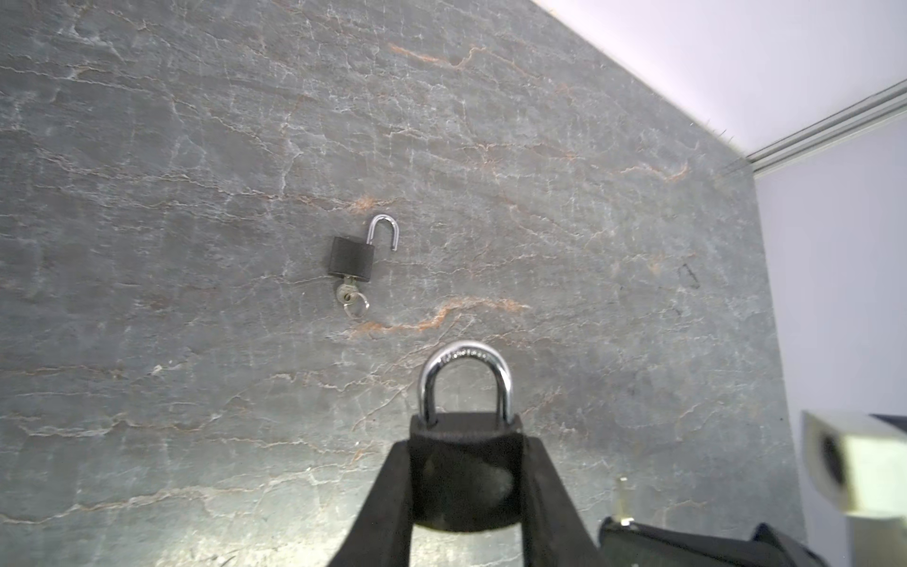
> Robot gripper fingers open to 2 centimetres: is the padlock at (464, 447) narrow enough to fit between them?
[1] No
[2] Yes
1
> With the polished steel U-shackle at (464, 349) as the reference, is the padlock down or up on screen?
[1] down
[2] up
1
